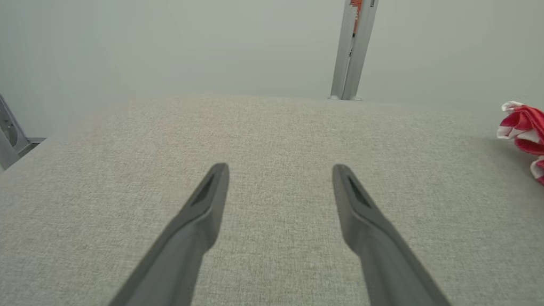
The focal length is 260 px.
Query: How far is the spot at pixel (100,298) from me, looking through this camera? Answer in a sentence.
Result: The distance from the camera to the spot at pixel (100,298) is 15.8 centimetres.
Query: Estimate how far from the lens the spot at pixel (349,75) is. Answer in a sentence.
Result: The spot at pixel (349,75) is at a depth of 70.4 centimetres.
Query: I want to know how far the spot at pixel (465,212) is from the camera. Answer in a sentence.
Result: The spot at pixel (465,212) has a depth from the camera of 21.3 centimetres.
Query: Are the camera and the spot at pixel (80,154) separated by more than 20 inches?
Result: no
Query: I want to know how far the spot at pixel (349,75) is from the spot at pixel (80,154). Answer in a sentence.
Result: The spot at pixel (80,154) lies at a distance from the spot at pixel (349,75) of about 63.2 centimetres.
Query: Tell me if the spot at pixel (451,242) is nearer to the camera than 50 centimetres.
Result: yes
